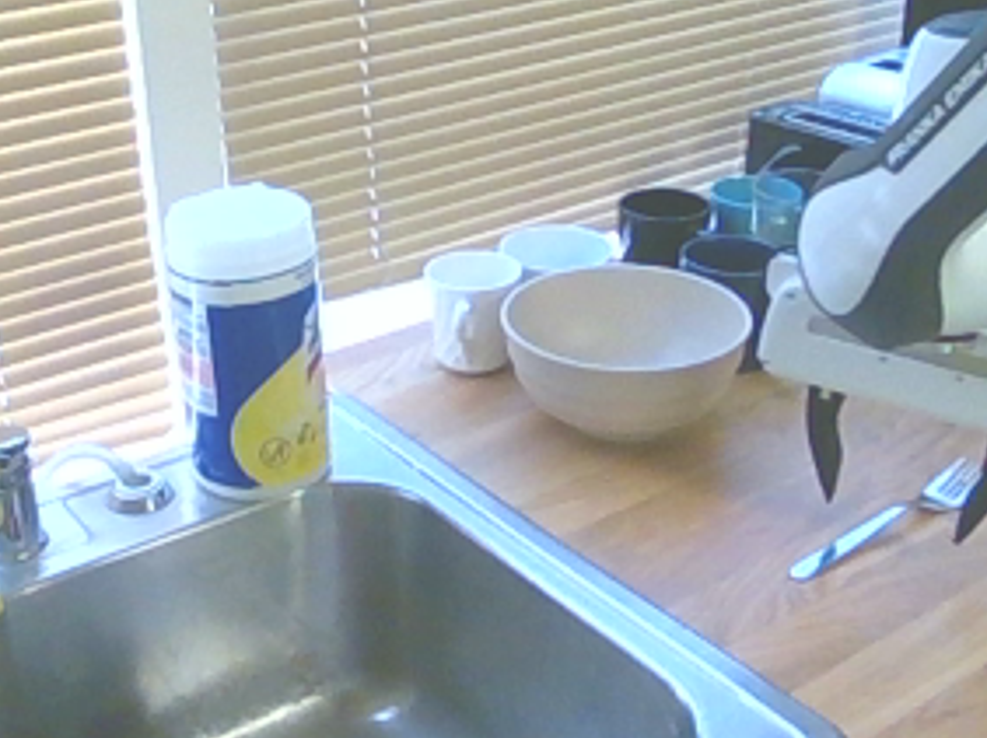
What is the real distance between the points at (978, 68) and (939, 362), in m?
0.30
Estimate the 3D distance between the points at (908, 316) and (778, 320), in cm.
22.2
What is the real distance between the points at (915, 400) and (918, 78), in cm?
21.7
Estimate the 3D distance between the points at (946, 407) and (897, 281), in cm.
23.6
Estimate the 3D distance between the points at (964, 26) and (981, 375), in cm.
21.6
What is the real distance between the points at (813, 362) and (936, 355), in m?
0.07
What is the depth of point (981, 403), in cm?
82.4
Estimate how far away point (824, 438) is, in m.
0.91
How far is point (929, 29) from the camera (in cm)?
73.5
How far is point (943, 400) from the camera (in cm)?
83.7
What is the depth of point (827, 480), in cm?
92.3
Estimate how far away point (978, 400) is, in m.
0.82
